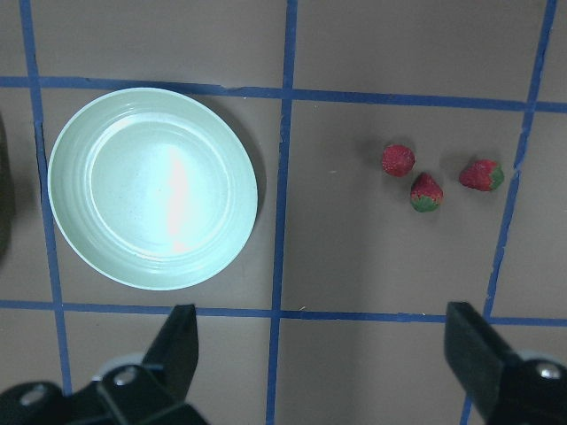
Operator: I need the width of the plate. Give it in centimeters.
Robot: 19.5 cm.
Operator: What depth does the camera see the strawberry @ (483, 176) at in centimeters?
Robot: 39.4 cm.
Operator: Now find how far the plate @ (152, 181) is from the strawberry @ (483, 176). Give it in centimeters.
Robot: 31.8 cm.
